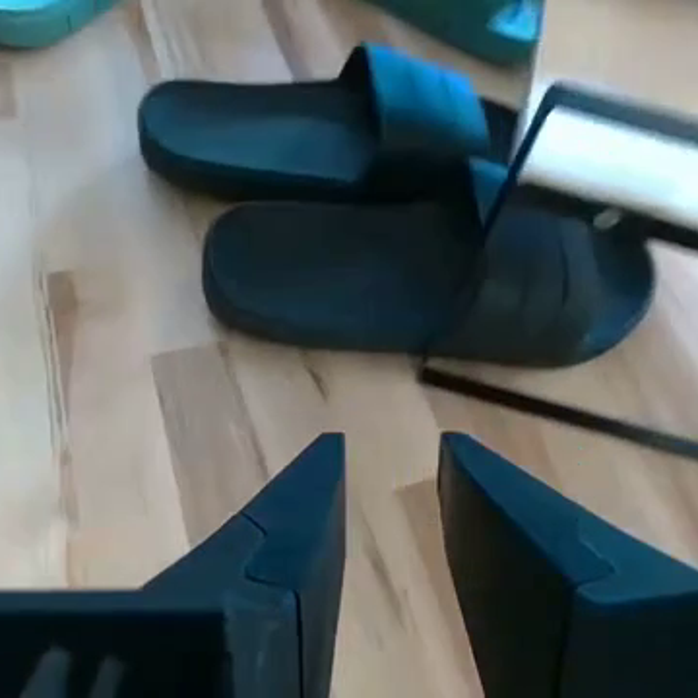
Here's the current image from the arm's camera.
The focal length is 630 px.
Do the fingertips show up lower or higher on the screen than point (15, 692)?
Higher

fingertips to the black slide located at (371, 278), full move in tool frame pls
0.004 m to the right, 0.026 m down, 0.237 m forward

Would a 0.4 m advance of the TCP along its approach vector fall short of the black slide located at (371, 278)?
No

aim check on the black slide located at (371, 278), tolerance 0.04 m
Yes

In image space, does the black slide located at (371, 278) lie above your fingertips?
Yes

